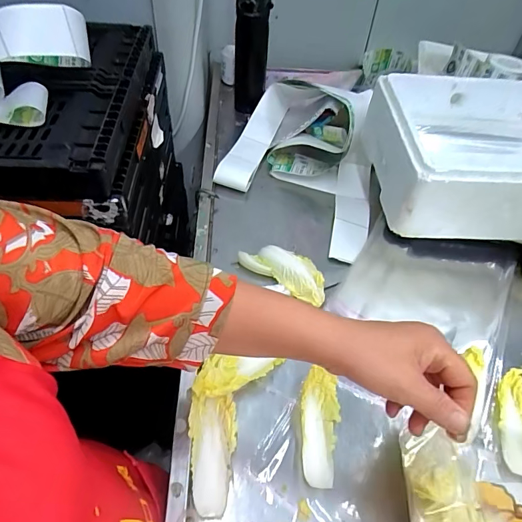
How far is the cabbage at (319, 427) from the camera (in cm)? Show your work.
Edges: (319, 367), (319, 488)
Physical span ~ 13.9 cm
Span in the image = 488 - 367 = 121 px
Focal length ~ 390 px
Depth = focal length * physical span / span in the image = 390 * 13.9 / 121 = 44.8 cm
